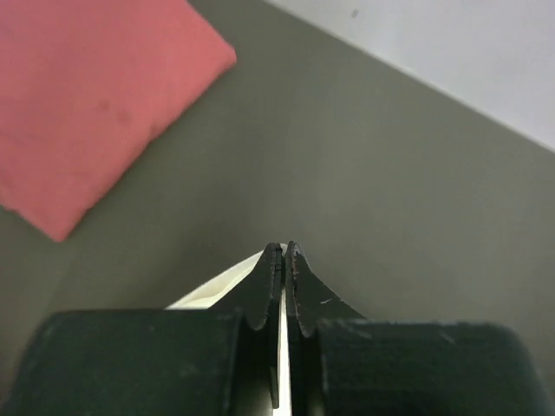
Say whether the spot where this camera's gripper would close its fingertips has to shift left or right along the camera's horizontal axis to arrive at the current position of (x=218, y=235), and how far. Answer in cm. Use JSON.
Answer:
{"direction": "left", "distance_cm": 6.3}

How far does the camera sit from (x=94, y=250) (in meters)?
0.307

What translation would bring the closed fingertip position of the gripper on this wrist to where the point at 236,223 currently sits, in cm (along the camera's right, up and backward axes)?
(-4.7, 0.5, -19.0)

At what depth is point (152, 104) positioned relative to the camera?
0.311 m

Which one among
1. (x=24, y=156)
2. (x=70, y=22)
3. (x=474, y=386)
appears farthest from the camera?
(x=70, y=22)

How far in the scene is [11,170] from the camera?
0.278 meters

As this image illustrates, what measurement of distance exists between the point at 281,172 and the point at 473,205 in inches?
9.45

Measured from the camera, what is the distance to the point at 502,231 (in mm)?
411

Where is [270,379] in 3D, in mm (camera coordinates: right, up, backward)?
(-2, -32, -64)

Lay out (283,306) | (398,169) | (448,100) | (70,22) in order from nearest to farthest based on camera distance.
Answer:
(283,306)
(70,22)
(398,169)
(448,100)

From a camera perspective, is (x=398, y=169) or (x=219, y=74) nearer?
(x=219, y=74)

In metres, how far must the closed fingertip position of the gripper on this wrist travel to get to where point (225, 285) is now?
0.184

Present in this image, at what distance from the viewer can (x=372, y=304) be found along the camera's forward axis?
35.7 cm

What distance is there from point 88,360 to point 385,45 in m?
0.434

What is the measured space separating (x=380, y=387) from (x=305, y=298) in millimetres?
56

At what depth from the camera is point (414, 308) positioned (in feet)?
1.203

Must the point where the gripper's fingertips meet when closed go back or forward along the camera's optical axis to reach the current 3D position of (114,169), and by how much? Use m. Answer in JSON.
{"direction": "forward", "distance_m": 0.152}

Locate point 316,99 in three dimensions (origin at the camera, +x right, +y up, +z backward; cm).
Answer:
(3.9, 12.4, -38.2)

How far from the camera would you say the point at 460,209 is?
15.84 inches

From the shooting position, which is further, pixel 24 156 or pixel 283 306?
pixel 24 156

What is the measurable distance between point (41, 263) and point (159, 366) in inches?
13.14

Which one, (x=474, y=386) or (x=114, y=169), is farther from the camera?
(x=114, y=169)

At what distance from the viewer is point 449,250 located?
1.275 ft

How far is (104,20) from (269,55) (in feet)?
0.544

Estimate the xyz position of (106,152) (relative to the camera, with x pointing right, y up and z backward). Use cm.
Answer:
(-15.5, 5.0, -29.7)

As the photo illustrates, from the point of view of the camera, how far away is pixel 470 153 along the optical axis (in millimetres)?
420
